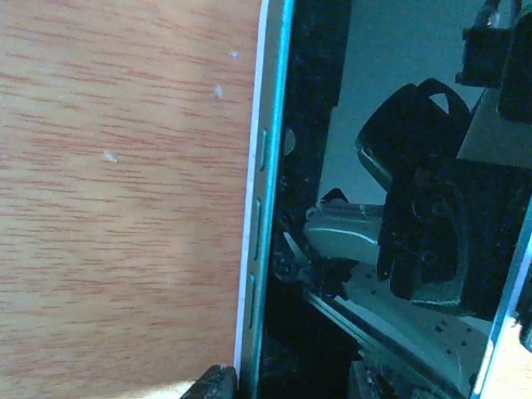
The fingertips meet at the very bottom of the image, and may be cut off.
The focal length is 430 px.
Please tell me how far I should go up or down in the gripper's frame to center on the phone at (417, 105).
Up by 5.8 centimeters.
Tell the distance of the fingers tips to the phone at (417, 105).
6.7 centimeters.
